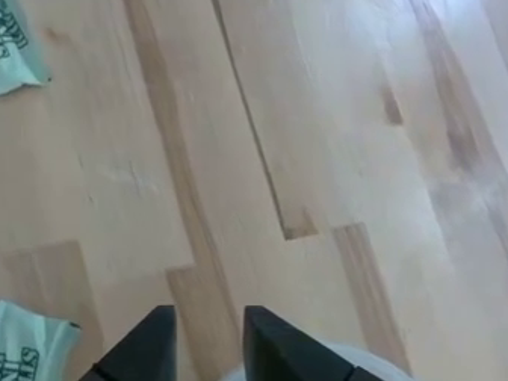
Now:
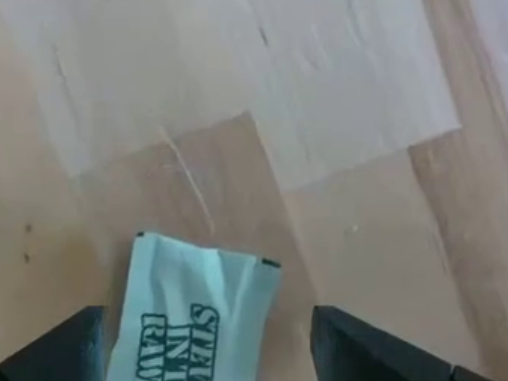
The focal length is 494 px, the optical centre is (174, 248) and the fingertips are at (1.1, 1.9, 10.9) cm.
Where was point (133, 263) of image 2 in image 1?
out of view
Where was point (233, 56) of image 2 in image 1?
[73, 209]
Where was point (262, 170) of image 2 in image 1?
[80, 272]
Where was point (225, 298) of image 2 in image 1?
[44, 345]
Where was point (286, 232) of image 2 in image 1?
[89, 309]
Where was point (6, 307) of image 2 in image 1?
out of view
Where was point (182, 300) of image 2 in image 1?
[17, 344]
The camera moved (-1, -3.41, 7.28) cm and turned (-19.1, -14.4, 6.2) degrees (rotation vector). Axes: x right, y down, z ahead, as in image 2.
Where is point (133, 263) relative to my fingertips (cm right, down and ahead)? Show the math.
Same point in image 1: out of view, so can't triangulate
Depth ≈ 10.8 cm
Right of the camera = (x - centre x) × depth / focal length = (133 - 174) × 10.8 / 494 = -0.9 cm
Down from the camera = (y - centre y) × depth / focal length = (263 - 248) × 10.8 / 494 = 0.3 cm
From the fingertips = (right, down, depth) - fingertips = (-0.9, 0.3, 10.8) - (1.1, 1.9, 10.9) = (-2.0, -1.6, -0.1) cm
Between the fingers? maybe
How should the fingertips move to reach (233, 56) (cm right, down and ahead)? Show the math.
Same point in image 1: (73, 209)
Lens distortion: small
Corrected for the turn = (73, 209) rotated by (19.1, 14.4, -6.2) degrees = (183, 40)
Parallax in x = 183 - 233 = -50 px
Pixels from centre = 183 - 174 = 9 px
Depth = (focal length × move right - pixels from centre × move ahead) / parallax = (494 × (-1) - 9 × 7.28) / (-50) = (-494 - 65.52) / (-50) = -559.52 / (-50) = 11.2 cm
Right of the camera = (x - centre x) × depth / focal length = (233 - 174) × 11.2 / 494 = 1.3 cm
Down from the camera = (y - centre y) × depth / focal length = (56 - 248) × 11.2 / 494 = -4.4 cm
From the fingertips = (right, down, depth) - fingertips = (1.3, -4.4, 11.2) - (1.1, 1.9, 10.9) = (0.2, -6.3, 0.3) cm
Between the fingers? no
